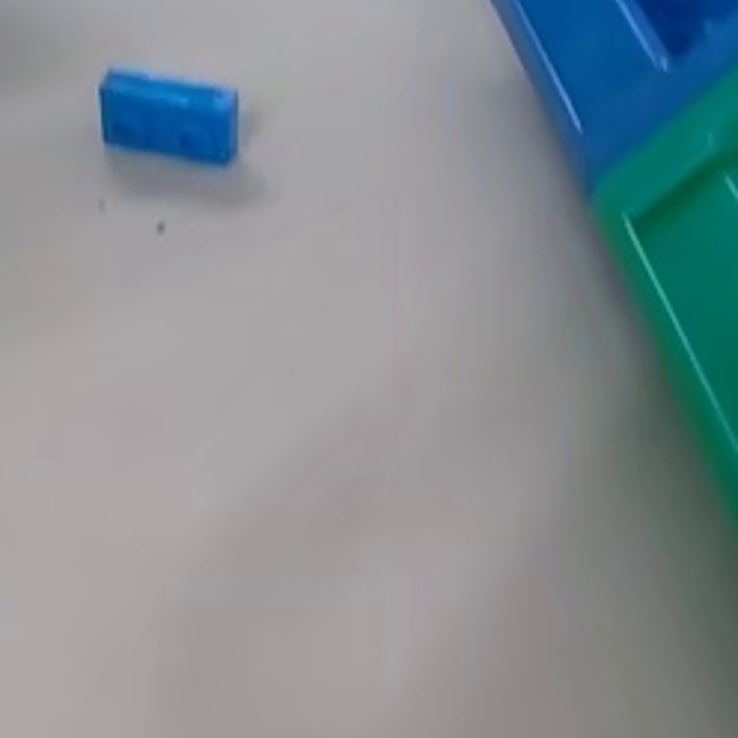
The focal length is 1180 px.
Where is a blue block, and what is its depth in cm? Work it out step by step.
Pixel: (171, 114)
Edge pixels: (99, 106), (237, 129)
Size in the image = √((237 - 99)² + (129 - 106)²) = 140 px
Physical size ≈ 3.4 cm
Depth = focal length · physical size / size in the image = 1180 · 3.4 / 140 = 28.7 cm
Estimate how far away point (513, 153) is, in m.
0.293
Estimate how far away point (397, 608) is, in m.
0.204
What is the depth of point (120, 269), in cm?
26.2
